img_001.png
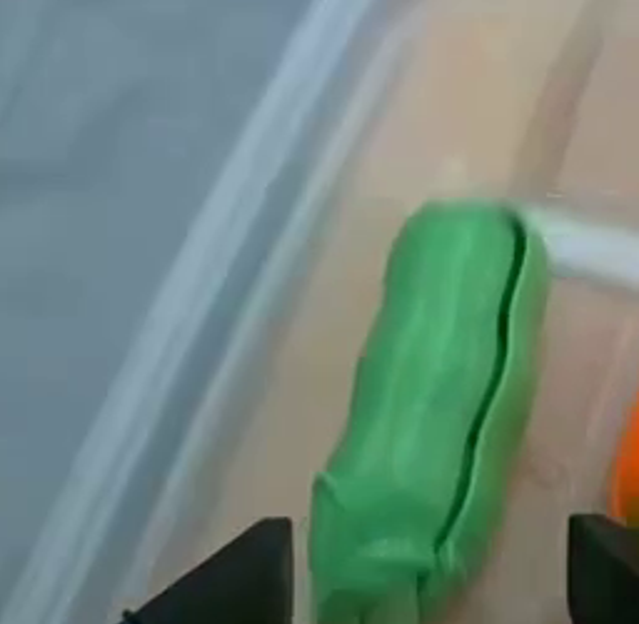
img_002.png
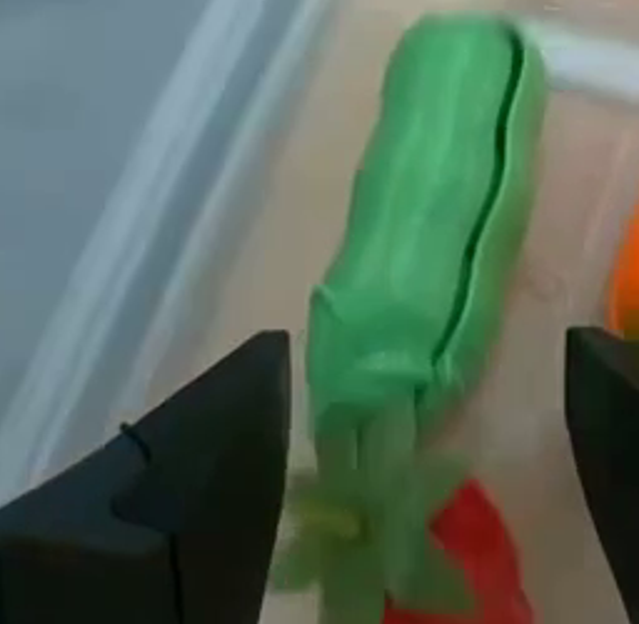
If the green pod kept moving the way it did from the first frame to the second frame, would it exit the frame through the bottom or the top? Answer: the top
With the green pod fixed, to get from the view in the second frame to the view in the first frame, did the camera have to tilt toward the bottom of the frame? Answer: no
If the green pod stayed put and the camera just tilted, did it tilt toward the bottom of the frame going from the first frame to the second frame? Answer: yes
